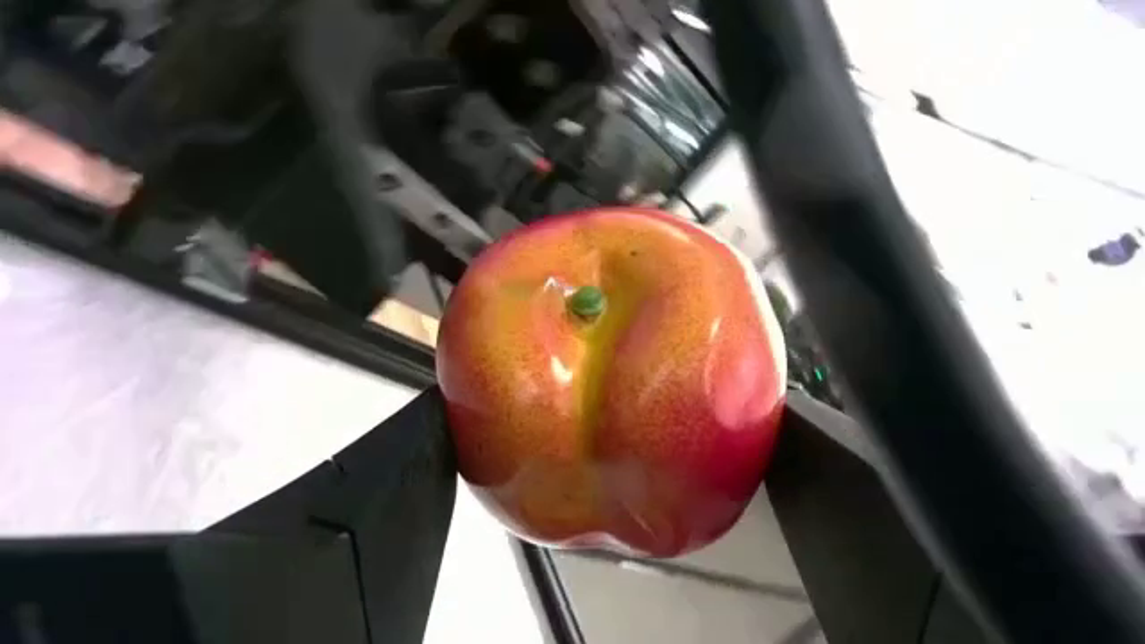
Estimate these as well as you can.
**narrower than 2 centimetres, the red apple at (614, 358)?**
No

